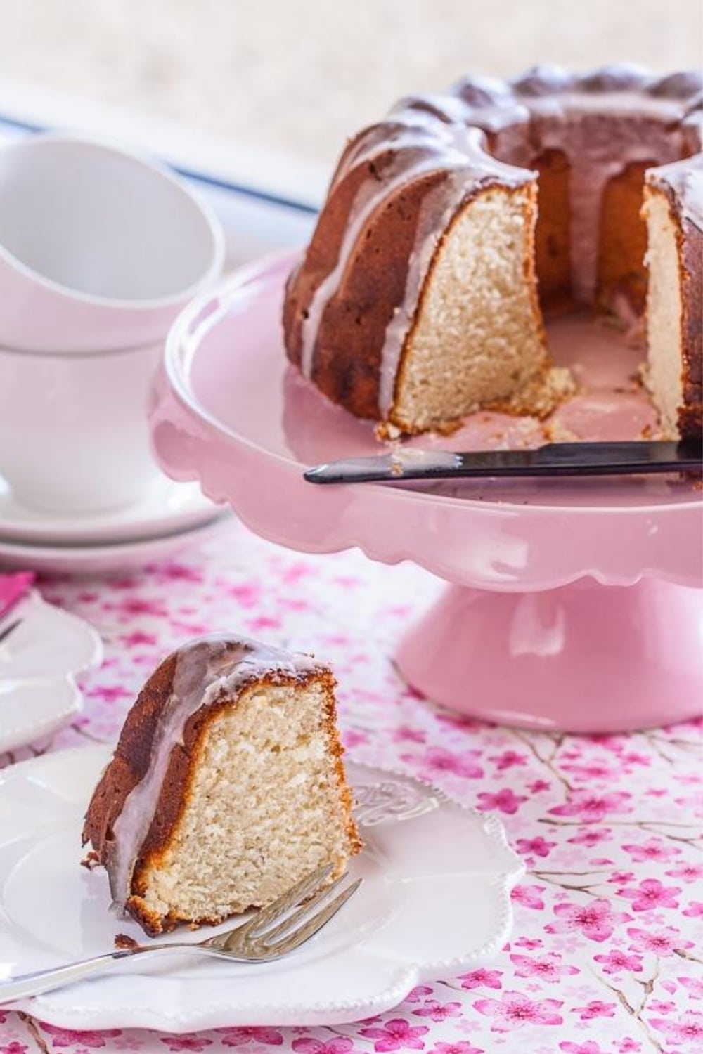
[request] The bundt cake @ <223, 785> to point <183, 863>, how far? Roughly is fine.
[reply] About 3 cm.
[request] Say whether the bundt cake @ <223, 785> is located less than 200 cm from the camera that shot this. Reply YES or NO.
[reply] YES.
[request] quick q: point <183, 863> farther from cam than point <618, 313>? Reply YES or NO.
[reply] NO.
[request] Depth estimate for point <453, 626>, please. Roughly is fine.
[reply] About 99 cm.
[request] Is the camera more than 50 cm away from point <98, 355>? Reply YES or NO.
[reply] YES.
